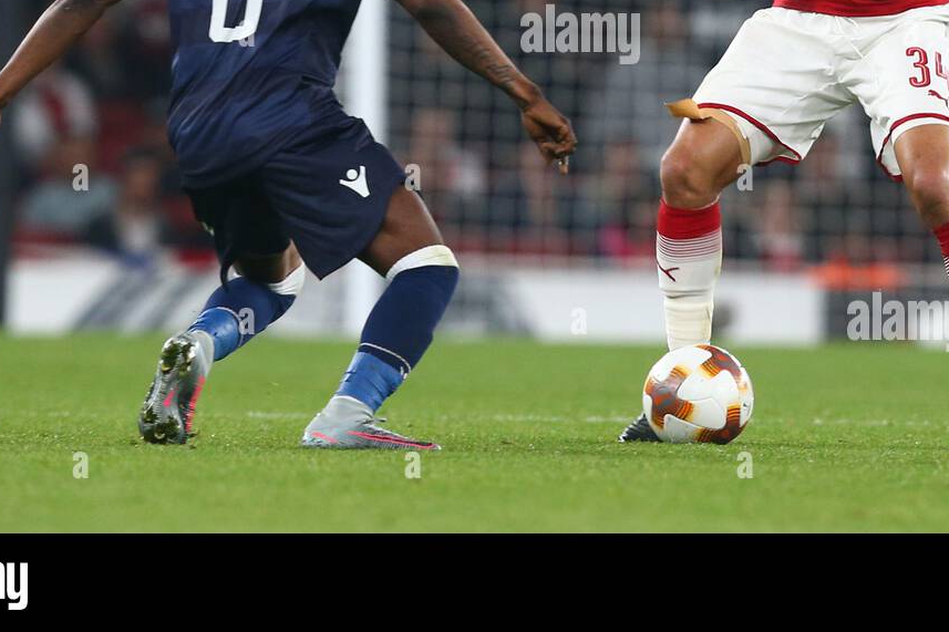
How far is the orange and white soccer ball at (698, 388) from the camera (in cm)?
577.7
